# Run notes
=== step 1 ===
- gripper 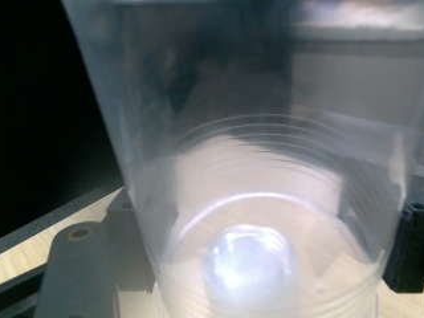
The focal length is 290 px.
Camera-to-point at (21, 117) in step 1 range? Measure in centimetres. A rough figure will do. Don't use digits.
Seventy-one centimetres.
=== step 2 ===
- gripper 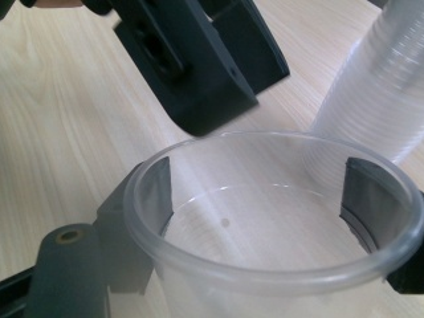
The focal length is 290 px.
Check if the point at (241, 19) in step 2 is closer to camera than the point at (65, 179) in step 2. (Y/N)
Y.
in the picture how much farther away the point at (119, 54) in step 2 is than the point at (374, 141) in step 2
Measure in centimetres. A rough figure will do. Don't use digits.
Thirteen centimetres.
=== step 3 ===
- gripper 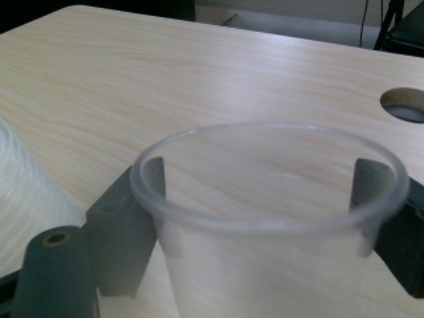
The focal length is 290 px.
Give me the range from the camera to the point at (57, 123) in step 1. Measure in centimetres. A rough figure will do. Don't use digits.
Seventy-six centimetres.
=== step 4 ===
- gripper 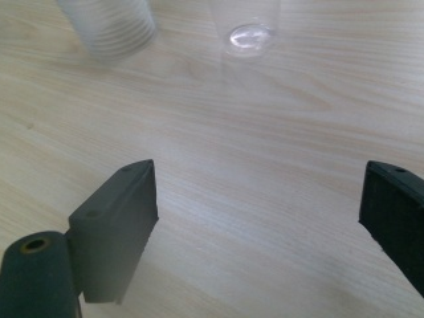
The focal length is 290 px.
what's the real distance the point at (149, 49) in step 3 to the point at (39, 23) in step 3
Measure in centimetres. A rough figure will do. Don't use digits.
Twenty-four centimetres.
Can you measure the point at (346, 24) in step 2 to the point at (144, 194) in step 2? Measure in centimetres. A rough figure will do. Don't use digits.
Forty-four centimetres.
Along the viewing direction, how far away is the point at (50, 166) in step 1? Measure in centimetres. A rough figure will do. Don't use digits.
Seventy-eight centimetres.
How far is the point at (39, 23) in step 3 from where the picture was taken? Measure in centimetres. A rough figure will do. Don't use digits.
Forty-seven centimetres.
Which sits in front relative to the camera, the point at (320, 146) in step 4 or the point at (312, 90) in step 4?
The point at (320, 146) in step 4.
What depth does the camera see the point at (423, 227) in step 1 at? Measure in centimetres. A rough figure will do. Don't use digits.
Seven centimetres.
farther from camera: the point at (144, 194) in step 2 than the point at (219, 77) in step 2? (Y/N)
Y.
